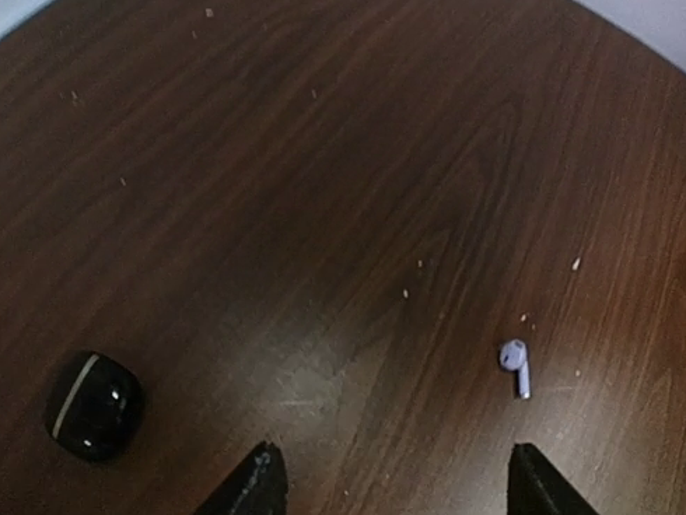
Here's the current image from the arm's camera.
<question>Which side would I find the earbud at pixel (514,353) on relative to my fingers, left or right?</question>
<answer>right</answer>
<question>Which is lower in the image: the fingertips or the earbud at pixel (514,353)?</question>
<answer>the fingertips</answer>
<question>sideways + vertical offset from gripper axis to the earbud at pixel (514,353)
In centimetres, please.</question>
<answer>7 centimeters to the right / 9 centimeters down</answer>
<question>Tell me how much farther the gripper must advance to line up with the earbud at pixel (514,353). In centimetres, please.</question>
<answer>roughly 14 centimeters</answer>
